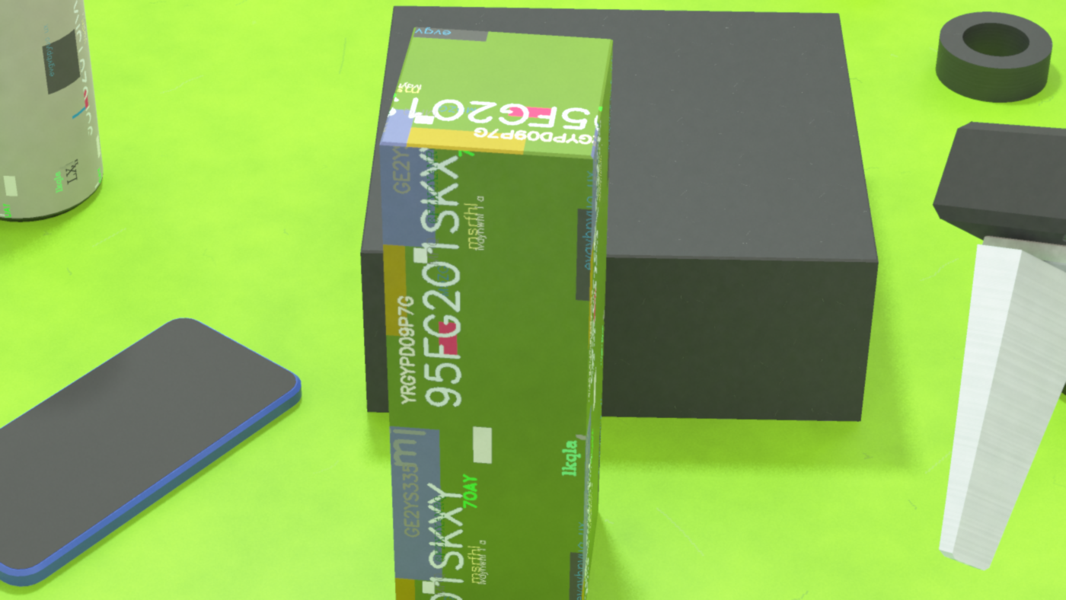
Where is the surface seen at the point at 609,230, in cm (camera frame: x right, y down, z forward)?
(2.9, -2.7, 94.2)

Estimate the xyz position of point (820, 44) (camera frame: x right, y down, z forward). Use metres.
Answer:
(0.124, -0.110, 1.055)

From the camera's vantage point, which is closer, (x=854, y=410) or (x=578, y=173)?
(x=578, y=173)

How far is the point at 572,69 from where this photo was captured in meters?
0.792

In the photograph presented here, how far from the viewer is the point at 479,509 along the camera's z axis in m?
0.841

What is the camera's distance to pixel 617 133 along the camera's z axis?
99.7cm

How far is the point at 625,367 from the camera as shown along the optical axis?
96.0 cm

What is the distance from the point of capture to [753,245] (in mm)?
934

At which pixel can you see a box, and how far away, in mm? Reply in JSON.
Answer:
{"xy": [496, 311], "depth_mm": 790}

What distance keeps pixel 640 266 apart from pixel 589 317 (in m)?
0.144

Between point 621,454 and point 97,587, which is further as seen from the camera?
point 621,454

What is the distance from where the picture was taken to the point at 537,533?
33.24 inches

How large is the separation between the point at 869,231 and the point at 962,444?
218 millimetres

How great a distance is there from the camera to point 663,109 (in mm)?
1012

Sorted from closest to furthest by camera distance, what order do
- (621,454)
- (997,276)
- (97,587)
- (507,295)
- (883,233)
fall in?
(997,276) < (507,295) < (97,587) < (621,454) < (883,233)

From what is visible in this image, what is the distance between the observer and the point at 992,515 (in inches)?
29.04

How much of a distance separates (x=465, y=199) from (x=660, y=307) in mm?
193

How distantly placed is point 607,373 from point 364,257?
0.354 feet
